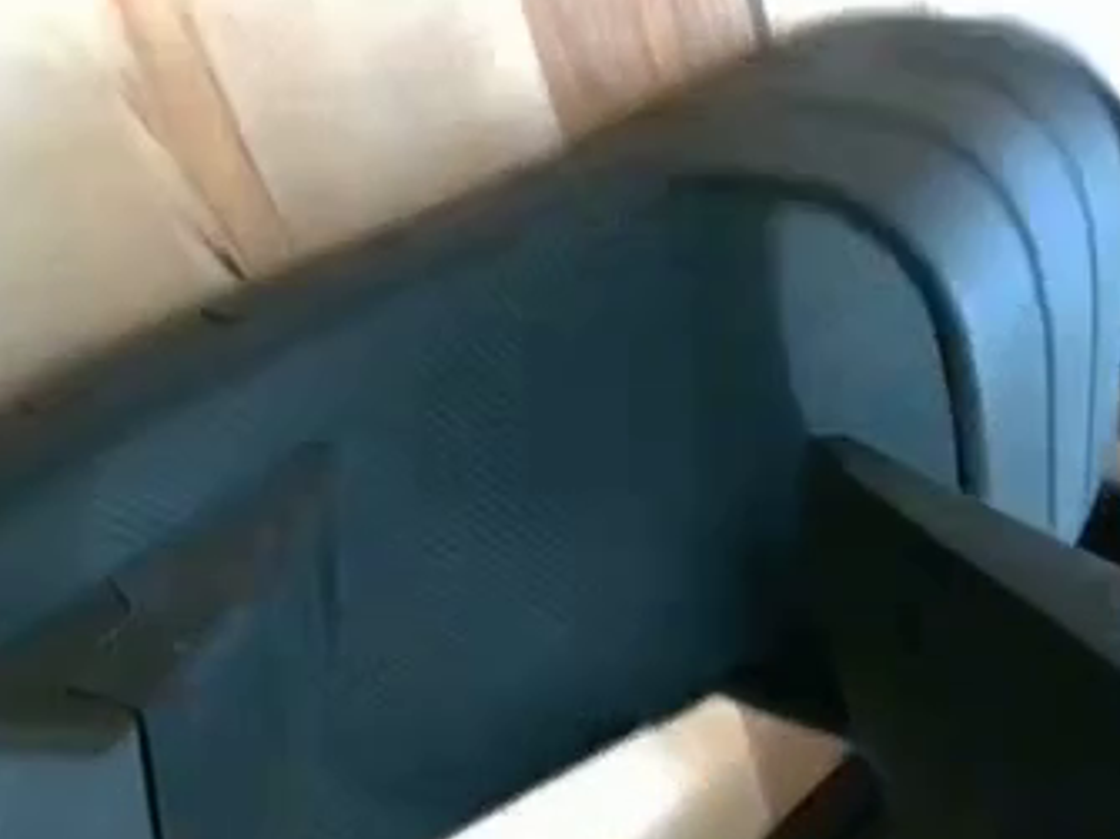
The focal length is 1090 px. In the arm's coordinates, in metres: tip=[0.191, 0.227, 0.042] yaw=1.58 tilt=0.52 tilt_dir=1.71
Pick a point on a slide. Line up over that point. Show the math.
Slide: at (503, 462)
Where the gripper would land: (476, 397)
Gap right in the image ≈ 0.003 m
Gap up in the image ≈ -0.009 m
Image right, in the arm's axes = (cos(yaw), sin(yaw)) = (cos(1.58), sin(1.58)) = (-0.009, 1.000)
Image up, in the arm's axes = (-sin(yaw), cos(yaw)) = (-1.000, -0.009)
Move = gap right × image right + gap up × image up = 0.003 × (-0.009, 1.000) + (-0.009) × (-1.000, -0.009) = (0.009, 0.003) m
Goal = tip + move = (0.191, 0.227) + (0.009, 0.003) = (0.200, 0.230) m
Length of the move = √(0.009² + 0.003²) = 0.009 m
Lined up before moving (within 0.02 m)? 0.009 < 0.02, so yes
